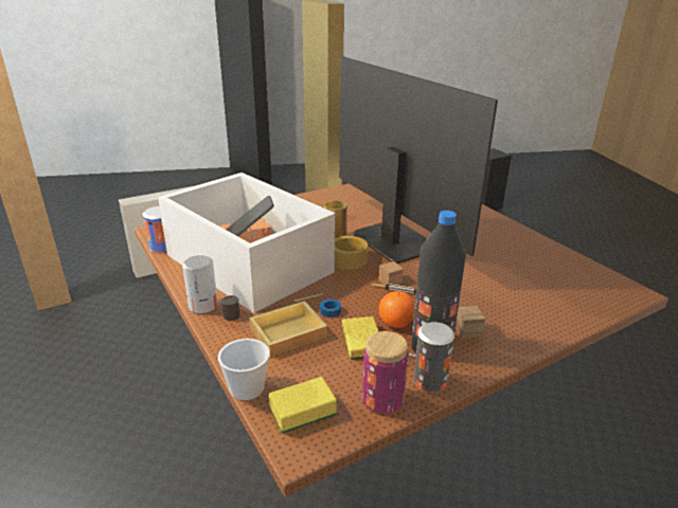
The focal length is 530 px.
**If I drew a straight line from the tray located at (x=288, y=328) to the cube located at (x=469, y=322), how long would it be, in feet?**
about 1.3 feet

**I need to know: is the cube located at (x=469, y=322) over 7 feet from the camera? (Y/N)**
N

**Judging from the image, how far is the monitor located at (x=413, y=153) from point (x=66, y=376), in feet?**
about 6.3 feet

